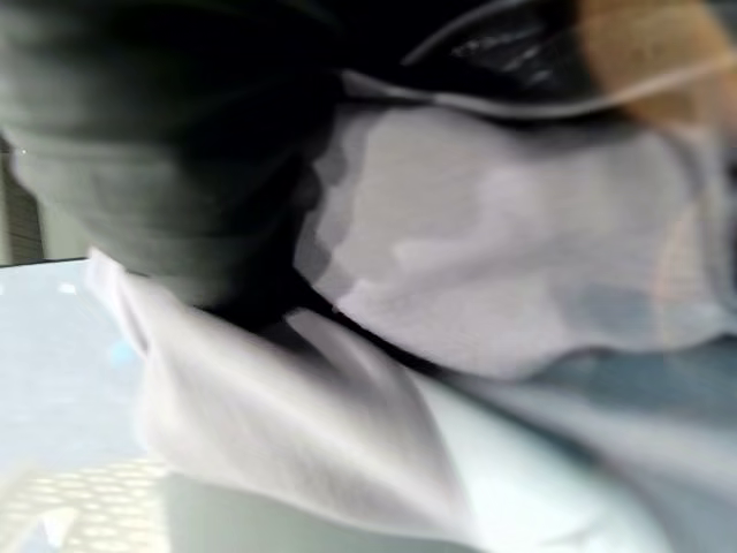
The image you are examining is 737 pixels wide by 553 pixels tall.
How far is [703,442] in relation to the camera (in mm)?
65

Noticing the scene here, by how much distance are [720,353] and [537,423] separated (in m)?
0.04

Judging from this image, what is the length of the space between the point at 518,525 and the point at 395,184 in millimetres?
66

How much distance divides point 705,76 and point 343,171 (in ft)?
0.24

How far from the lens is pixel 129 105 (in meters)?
0.05

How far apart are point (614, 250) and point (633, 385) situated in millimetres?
27

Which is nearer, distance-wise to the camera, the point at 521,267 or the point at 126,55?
the point at 126,55

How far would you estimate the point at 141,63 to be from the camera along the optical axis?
47 mm

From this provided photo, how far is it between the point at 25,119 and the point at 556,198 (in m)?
0.09

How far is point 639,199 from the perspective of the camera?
0.07m

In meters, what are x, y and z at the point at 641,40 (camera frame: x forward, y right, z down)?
(0.070, 0.057, -0.049)

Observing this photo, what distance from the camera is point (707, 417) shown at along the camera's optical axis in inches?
2.61

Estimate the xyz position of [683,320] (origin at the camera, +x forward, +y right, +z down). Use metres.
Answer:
(0.071, 0.066, 0.005)

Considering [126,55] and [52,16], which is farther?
[52,16]

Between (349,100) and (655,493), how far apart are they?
93 mm

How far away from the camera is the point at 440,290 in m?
0.08

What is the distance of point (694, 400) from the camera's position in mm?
68

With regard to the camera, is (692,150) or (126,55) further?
(692,150)

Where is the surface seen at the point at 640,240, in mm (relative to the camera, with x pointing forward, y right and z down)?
(70, 56, -10)

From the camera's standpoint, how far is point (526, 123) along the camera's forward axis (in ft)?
0.23

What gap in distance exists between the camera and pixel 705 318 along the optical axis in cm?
7.0
